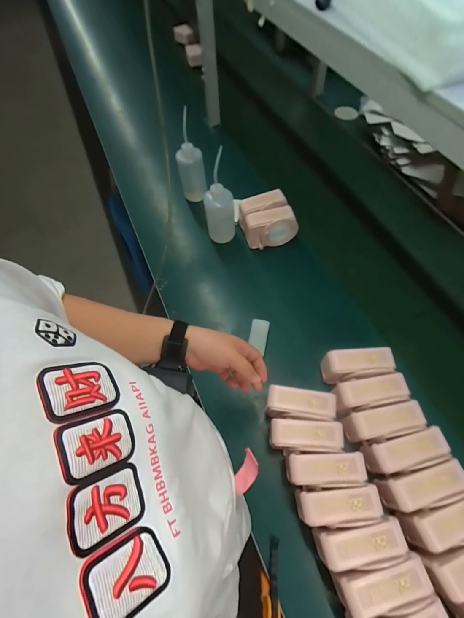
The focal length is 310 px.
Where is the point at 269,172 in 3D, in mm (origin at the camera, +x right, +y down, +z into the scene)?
(188, -686, 1554)

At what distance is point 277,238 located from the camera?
0.831 meters

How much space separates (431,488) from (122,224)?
5.240ft

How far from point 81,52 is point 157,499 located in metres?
1.554

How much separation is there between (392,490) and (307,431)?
0.523ft

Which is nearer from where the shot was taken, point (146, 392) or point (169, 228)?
point (146, 392)

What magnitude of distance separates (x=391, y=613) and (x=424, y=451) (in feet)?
0.746

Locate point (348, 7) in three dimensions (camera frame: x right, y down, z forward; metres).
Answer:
(0.204, -0.529, 0.542)

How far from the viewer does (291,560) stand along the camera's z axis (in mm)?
546

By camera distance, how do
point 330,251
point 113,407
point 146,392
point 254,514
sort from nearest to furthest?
1. point 113,407
2. point 146,392
3. point 254,514
4. point 330,251

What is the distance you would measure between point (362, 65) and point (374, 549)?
1313 mm

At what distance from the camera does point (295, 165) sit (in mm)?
1562

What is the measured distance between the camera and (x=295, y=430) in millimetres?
546

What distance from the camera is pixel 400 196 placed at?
101.9 cm

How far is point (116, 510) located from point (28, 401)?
96mm

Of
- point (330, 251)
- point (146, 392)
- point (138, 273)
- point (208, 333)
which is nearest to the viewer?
point (146, 392)

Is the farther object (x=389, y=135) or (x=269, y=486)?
(x=389, y=135)

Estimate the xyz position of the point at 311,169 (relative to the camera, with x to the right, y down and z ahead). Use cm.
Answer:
(38.3, -67.7, 149.4)

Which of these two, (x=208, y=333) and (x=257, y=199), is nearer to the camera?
(x=208, y=333)

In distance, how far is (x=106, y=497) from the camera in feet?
0.698

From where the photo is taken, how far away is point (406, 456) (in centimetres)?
52.1

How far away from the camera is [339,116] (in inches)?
44.96

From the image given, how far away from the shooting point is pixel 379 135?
989mm
